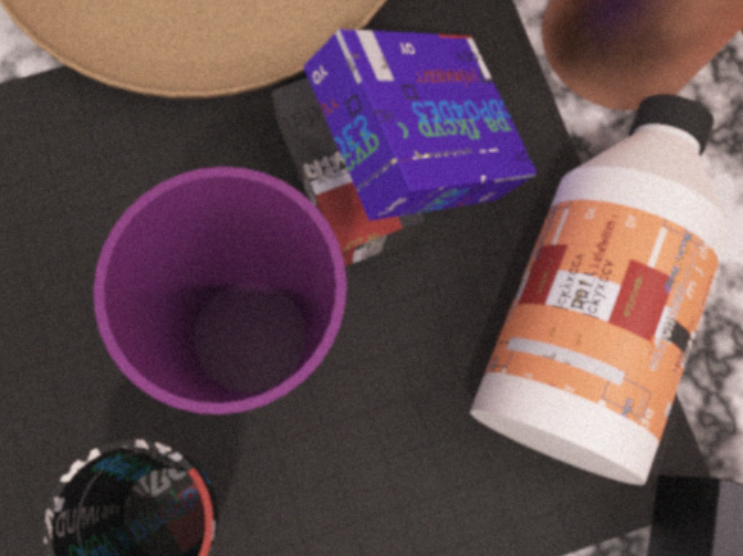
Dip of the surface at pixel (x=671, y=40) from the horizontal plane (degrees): 90
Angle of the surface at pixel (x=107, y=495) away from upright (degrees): 9
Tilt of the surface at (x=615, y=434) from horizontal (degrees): 17
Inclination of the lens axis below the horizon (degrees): 77
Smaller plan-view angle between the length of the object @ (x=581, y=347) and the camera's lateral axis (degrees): 67
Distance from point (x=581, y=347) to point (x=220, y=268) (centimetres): 13.8
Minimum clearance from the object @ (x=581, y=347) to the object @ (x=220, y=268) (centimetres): 6.2
